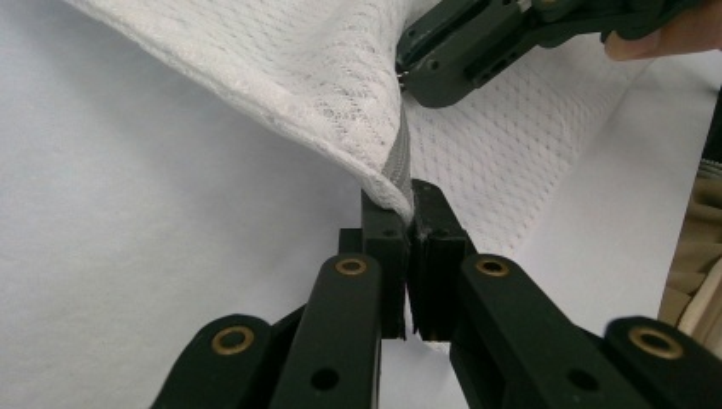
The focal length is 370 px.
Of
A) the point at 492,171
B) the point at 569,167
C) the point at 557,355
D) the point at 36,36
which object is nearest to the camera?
the point at 557,355

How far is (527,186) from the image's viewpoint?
17.0cm

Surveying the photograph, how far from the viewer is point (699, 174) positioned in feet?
0.812

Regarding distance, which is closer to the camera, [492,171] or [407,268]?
[407,268]

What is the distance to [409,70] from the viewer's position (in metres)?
0.122

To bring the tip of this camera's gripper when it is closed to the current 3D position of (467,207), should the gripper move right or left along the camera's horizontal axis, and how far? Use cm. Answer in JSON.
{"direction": "right", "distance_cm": 3.4}

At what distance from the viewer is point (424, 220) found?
8.5cm

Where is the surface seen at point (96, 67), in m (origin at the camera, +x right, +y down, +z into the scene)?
(-0.081, -0.042, 0.112)

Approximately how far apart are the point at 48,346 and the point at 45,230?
0.030 m

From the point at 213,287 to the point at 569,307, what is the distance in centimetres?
15.1

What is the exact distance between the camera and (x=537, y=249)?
0.544 feet

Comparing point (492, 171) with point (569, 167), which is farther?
point (569, 167)

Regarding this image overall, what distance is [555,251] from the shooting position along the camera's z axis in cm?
17.0

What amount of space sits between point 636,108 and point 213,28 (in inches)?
9.47

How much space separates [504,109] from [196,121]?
134 mm

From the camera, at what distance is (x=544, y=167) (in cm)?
17.7

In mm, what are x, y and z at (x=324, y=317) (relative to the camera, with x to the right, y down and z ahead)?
(-6, 18, 60)

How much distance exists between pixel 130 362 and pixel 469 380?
3.45 inches

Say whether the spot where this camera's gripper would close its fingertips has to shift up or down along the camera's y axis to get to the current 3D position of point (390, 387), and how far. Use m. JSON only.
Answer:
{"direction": "down", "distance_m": 0.059}

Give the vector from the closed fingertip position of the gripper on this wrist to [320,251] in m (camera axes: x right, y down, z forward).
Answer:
(-0.023, 0.014, 0.013)

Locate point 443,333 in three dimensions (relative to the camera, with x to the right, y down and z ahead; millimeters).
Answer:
(18, 29, 83)

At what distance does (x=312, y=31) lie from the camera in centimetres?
12.8

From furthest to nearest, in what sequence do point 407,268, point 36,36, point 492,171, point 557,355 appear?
point 492,171
point 36,36
point 407,268
point 557,355

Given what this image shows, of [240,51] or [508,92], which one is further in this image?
[508,92]

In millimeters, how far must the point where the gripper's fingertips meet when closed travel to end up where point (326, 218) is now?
28

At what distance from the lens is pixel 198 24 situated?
0.107 m

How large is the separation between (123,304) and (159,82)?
0.069 meters
